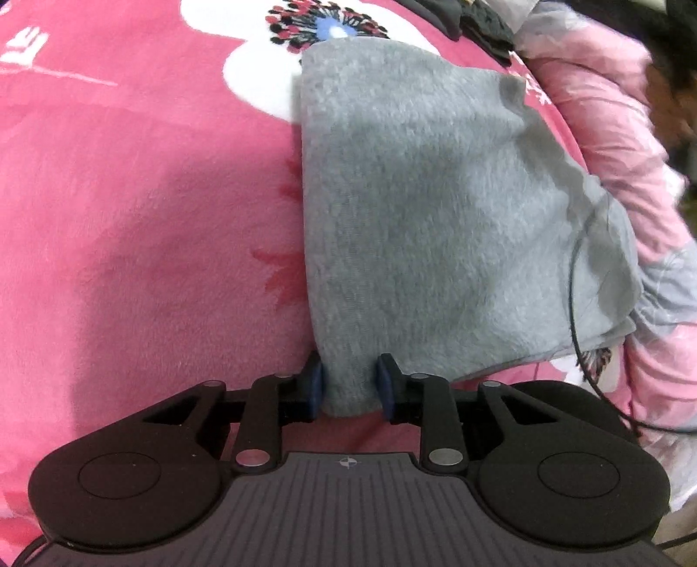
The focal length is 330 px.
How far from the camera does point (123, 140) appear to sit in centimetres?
11.4

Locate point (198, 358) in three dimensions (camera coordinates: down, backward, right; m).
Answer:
(0.028, -0.118, -0.062)

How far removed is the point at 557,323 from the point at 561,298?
26mm

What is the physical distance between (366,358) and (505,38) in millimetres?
496

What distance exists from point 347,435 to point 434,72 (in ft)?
0.715

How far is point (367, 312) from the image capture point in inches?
5.78

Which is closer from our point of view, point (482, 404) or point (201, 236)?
point (482, 404)

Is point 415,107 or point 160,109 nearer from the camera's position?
point 160,109

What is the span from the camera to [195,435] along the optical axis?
0.063 m

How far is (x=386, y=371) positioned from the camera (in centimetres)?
11.8

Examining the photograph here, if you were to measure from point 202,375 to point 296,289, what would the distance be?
57 millimetres

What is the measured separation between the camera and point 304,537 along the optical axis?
1.59 inches

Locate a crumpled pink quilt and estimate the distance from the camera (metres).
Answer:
(610, 144), 0.354 metres

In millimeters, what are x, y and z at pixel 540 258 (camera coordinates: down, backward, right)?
(-24, -233, 152)

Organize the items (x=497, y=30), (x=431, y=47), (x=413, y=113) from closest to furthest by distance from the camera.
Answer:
1. (x=413, y=113)
2. (x=431, y=47)
3. (x=497, y=30)

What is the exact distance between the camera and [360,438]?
0.480 ft

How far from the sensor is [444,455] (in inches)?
2.41

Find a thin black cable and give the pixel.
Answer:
[571,307]

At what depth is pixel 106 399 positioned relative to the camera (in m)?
0.095
